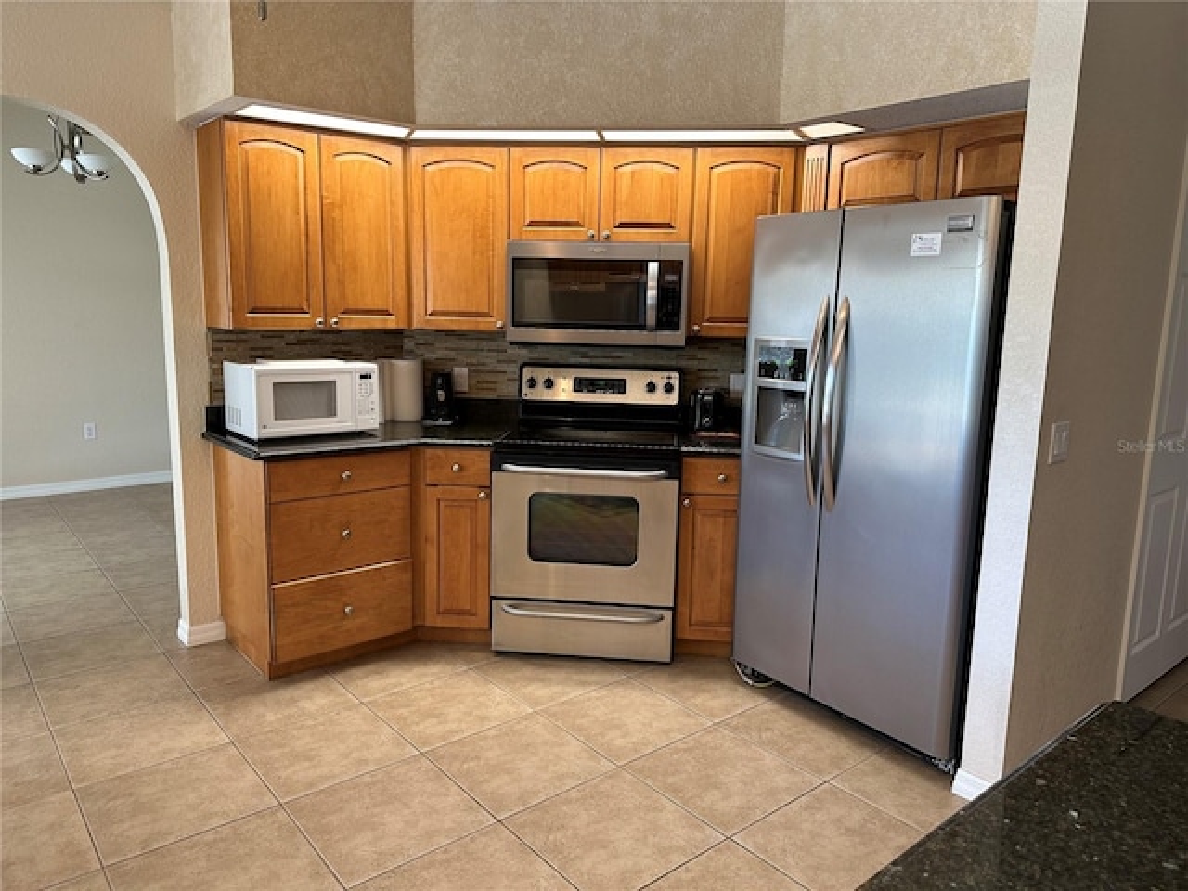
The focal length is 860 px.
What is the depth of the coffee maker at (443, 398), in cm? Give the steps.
Edge pixels: (441, 371), (441, 425)
Real span ≈ 25.2 cm
Span in pixels = 425 − 371 = 54 px
Depth = focal length × real span ÷ span in pixels = 860 × 25.2 ÷ 54 = 401.3 cm
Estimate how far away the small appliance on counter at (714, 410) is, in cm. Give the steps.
Edge pixels: (715, 387), (715, 438)
Real span ≈ 22.6 cm
Span in pixels = 438 − 387 = 51 px
Depth = focal length × real span ÷ span in pixels = 860 × 22.6 ÷ 51 = 381.1 cm
